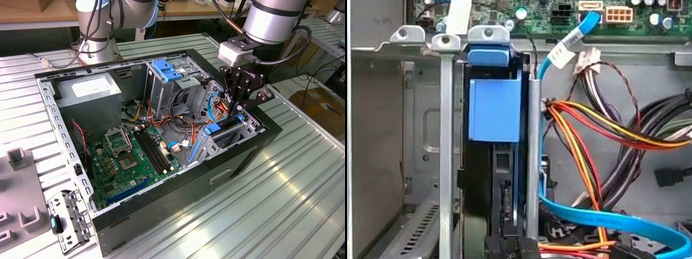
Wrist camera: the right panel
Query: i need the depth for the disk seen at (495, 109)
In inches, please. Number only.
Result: 6.6
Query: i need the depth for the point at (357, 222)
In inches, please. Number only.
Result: 8.6
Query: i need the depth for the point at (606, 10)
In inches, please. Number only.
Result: 11.6
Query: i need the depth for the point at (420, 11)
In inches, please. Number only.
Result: 11.8
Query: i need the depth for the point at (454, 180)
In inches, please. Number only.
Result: 7.1
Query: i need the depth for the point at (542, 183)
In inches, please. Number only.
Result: 9.6
